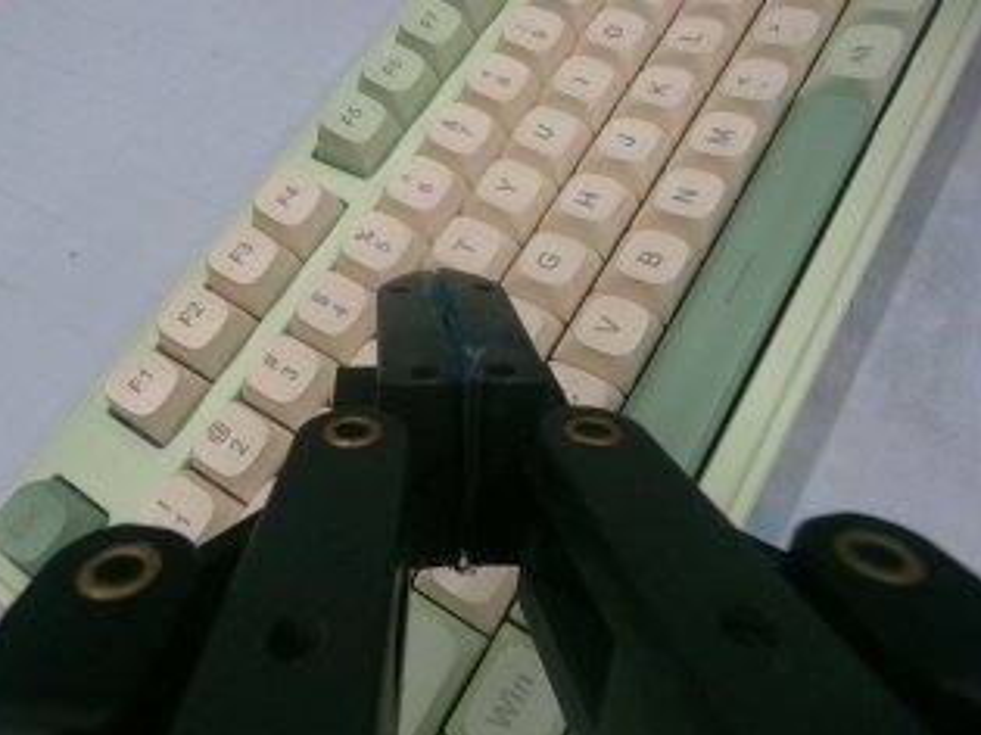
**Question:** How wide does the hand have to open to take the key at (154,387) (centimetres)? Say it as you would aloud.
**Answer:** two centimetres

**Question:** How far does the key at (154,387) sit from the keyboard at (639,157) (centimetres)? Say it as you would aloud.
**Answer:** twelve centimetres

